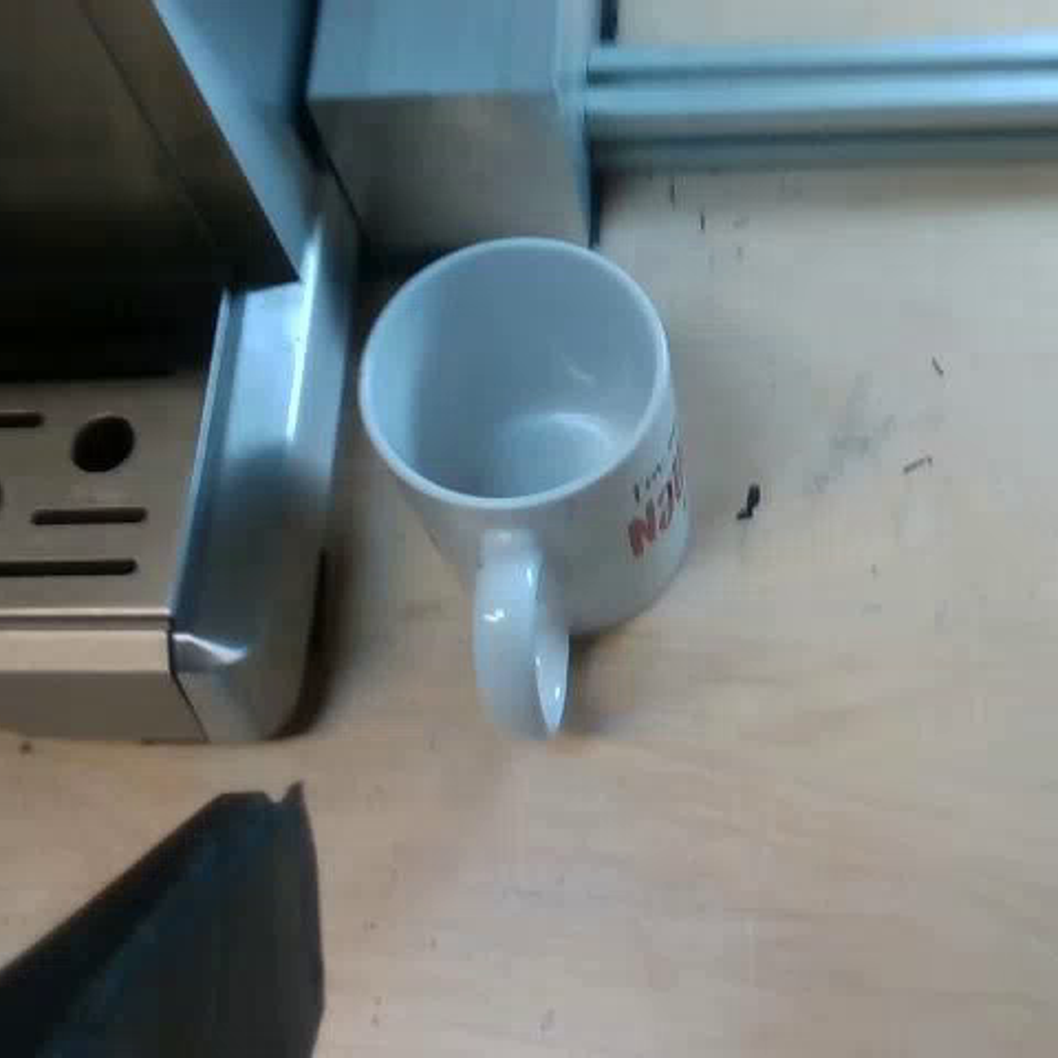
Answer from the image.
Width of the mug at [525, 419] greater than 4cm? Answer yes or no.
yes
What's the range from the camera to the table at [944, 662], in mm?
Close to 408mm.
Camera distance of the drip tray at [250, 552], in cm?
That's 38.2cm.
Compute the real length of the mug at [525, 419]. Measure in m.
0.122m or so.
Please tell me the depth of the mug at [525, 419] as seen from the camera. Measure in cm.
That's 42.9cm.
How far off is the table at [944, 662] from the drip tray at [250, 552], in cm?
~20.6cm
